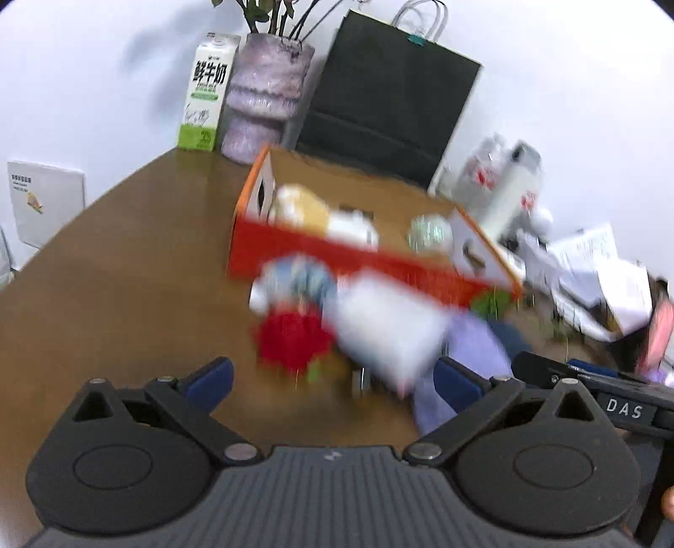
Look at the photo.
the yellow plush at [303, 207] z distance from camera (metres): 0.318
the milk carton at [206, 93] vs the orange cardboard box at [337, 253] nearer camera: orange cardboard box
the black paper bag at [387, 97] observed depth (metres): 0.456
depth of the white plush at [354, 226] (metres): 0.341
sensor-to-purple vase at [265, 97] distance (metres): 0.441
